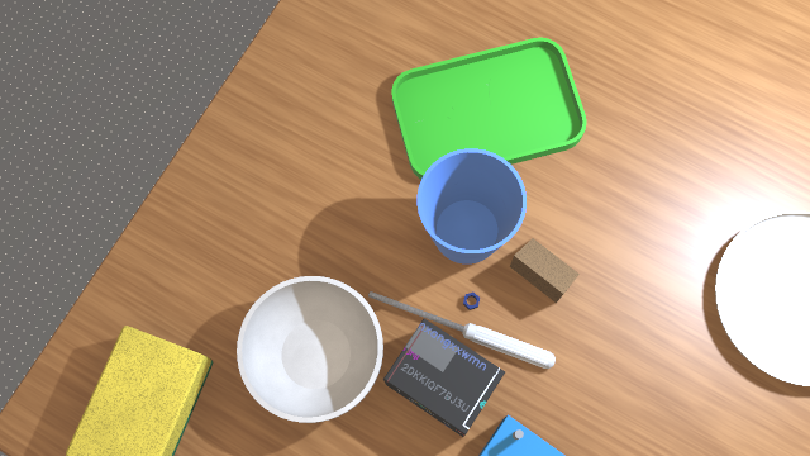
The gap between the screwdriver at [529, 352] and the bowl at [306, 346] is 0.017 m.
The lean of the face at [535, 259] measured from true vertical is 38 deg.
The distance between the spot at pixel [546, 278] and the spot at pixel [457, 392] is 0.117 m.
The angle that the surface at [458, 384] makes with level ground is 0 deg.
